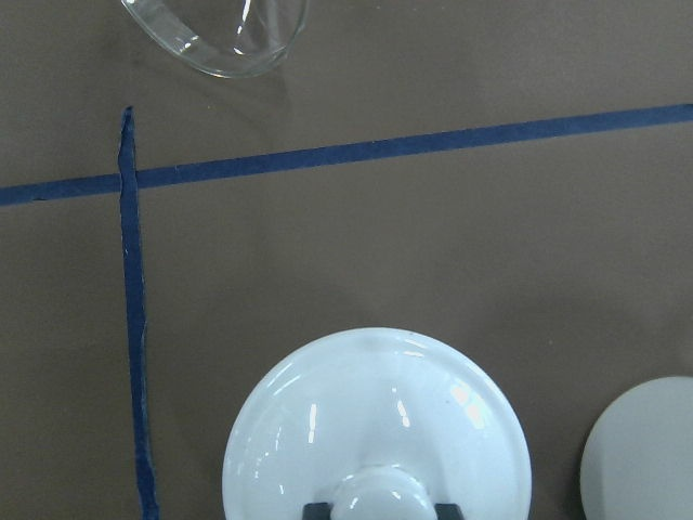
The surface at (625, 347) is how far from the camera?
Roughly 0.244 meters.
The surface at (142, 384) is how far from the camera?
Roughly 0.243 meters.
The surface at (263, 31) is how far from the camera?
Roughly 0.267 meters.
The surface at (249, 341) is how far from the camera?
Roughly 0.245 meters.
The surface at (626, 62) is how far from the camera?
Roughly 0.263 meters.
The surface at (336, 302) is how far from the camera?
Roughly 0.248 meters.
